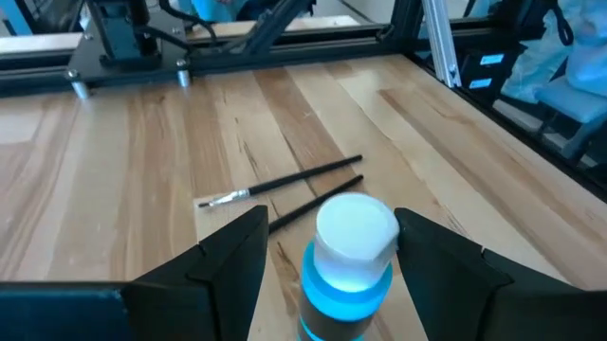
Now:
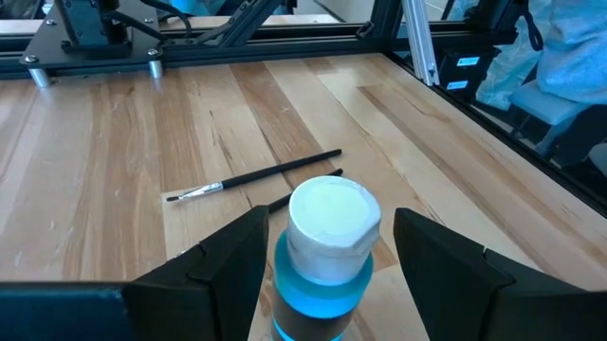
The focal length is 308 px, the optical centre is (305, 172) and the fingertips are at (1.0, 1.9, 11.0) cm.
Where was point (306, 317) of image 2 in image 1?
[332, 320]
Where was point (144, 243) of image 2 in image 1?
[179, 247]
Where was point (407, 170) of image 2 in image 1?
[426, 174]
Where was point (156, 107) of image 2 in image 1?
[186, 116]
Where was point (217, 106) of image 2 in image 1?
[242, 113]
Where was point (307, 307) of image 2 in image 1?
[333, 310]
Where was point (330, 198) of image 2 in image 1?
[353, 215]
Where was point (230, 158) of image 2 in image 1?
[256, 165]
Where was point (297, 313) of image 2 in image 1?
[324, 315]
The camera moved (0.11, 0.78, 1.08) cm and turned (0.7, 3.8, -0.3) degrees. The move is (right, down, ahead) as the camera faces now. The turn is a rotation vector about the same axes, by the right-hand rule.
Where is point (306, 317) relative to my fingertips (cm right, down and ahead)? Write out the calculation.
Match in image 1: (332, 320)
Lens distortion: small
Without the rotation = (332, 320) rotated by (-0.7, -3.8, 0.3) degrees = (311, 324)
Disparity in y = 324 - 317 = 7 px, too small to triangulate
Depth ≈ 9.3 cm
Right of the camera = (x - centre x) × depth / focal length = (306 - 305) × 9.3 / 308 = 0.0 cm
Down from the camera = (y - centre y) × depth / focal length = (317 - 172) × 9.3 / 308 = 4.4 cm
From the fingertips = (right, down, depth) - fingertips = (0.0, 4.4, 9.3) - (1.0, 1.9, 11.0) = (-1.0, 2.5, -1.7) cm
Between the fingers? maybe
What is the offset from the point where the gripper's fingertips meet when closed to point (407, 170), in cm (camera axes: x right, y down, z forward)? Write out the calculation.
Match in image 1: (426, 174)
Lens distortion: small
Without the rotation = (426, 174) rotated by (-0.7, -3.8, 0.3) degrees = (403, 178)
Disparity in y = 178 - 170 = 8 px, too small to triangulate
Depth ≈ 25.9 cm
Right of the camera = (x - centre x) × depth / focal length = (407 - 305) × 25.9 / 308 = 8.6 cm
Down from the camera = (y - centre y) × depth / focal length = (170 - 172) × 25.9 / 308 = -0.2 cm
From the fingertips = (right, down, depth) - fingertips = (8.6, -0.2, 25.9) - (1.0, 1.9, 11.0) = (7.6, -2.1, 14.9) cm
Between the fingers? no
